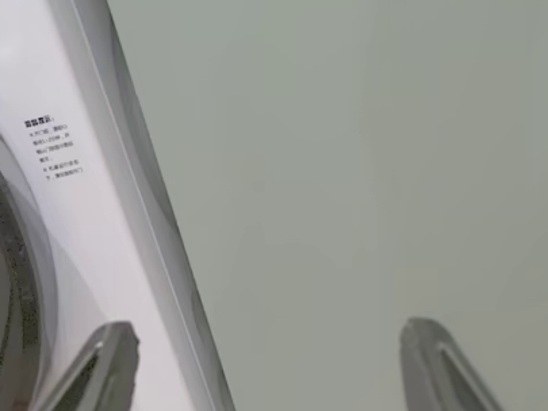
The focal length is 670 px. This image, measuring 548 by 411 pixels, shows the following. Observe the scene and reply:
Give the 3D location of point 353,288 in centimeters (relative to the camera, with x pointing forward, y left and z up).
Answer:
(57.7, -7.0, -7.4)

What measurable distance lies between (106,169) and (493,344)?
0.373 meters

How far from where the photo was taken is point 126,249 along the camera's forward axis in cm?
54.8

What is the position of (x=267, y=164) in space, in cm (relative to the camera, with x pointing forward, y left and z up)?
(54.3, 0.5, 3.2)

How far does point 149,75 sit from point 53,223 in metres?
0.143

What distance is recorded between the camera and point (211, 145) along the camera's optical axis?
1.762ft

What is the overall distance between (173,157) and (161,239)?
0.248 feet

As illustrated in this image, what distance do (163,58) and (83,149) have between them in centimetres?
9.3

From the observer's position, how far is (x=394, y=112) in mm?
532

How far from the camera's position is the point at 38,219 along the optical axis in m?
0.542

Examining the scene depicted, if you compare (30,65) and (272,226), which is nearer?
(30,65)

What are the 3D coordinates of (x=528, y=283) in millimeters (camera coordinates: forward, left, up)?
(579, -223, -69)

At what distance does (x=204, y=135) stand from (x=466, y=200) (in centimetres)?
22.0

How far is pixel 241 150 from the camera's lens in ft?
1.768

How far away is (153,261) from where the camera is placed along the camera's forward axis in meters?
0.561

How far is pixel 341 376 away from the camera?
0.603m

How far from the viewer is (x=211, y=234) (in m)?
0.560

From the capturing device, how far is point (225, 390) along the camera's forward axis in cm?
63.3

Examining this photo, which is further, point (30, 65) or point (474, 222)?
point (474, 222)

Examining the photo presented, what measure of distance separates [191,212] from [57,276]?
126 mm
